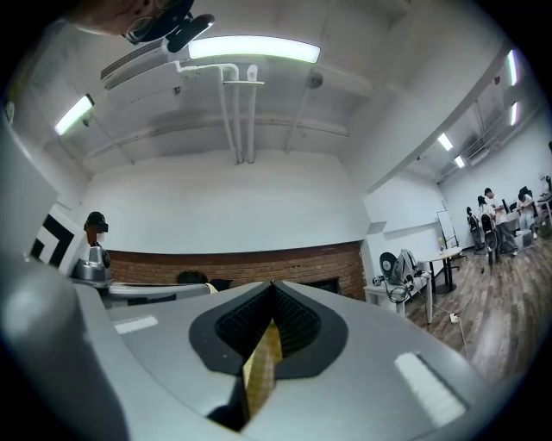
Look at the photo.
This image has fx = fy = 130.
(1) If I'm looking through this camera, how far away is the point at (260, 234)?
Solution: 160.0 centimeters.
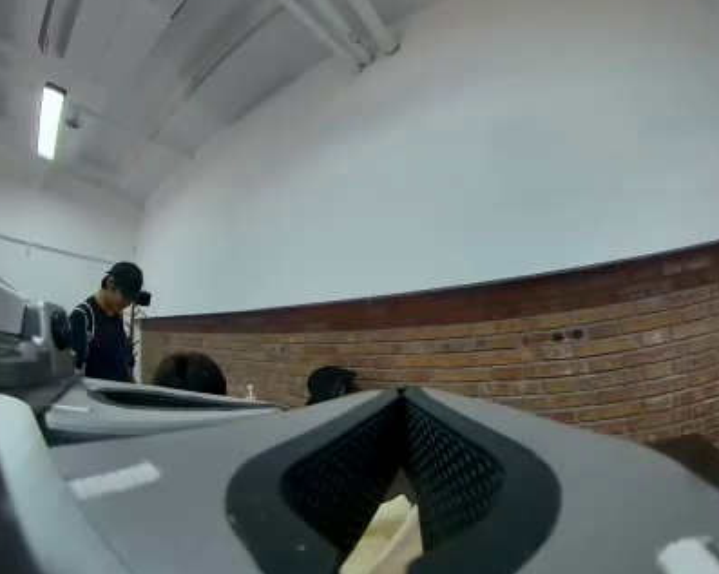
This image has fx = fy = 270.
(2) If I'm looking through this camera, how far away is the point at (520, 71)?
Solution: 81.9 centimeters.
